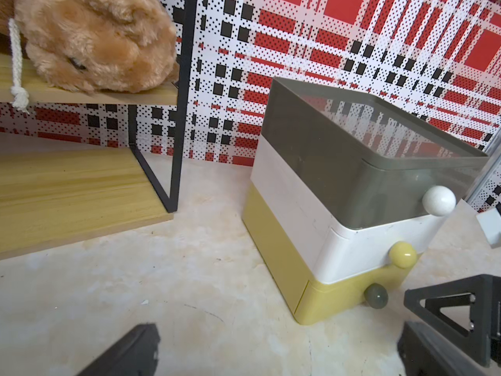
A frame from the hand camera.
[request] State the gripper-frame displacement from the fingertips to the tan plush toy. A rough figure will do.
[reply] 14 cm left / 10 cm up / 17 cm forward
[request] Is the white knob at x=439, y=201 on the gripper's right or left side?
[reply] Right
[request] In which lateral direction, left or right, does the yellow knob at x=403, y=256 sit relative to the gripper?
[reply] Right
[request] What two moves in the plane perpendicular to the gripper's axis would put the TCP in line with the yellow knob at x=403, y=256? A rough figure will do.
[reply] 14 cm right / 11 cm down
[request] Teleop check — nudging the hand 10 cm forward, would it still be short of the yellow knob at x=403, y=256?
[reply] Yes
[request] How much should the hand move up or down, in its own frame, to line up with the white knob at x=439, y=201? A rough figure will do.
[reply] 4 cm down
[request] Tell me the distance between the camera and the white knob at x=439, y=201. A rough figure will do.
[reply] 25 cm
